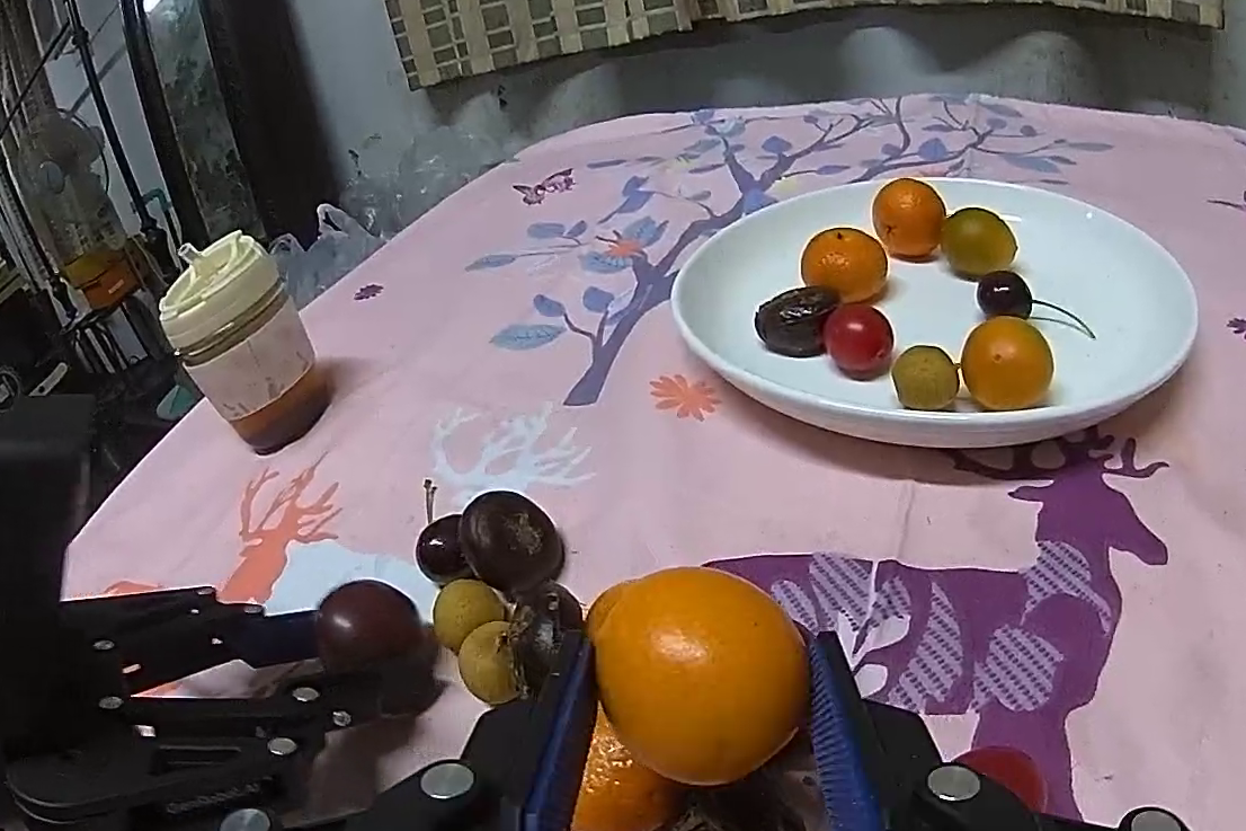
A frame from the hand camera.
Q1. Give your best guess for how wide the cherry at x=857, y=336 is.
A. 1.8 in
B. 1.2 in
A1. B

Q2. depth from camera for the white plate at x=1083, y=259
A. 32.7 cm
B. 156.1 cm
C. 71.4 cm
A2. A

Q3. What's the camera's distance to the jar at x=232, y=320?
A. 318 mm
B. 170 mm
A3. A

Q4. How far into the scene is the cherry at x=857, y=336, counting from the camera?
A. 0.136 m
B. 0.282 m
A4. B

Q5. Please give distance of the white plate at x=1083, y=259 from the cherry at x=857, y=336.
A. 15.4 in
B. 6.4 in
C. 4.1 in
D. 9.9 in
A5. B

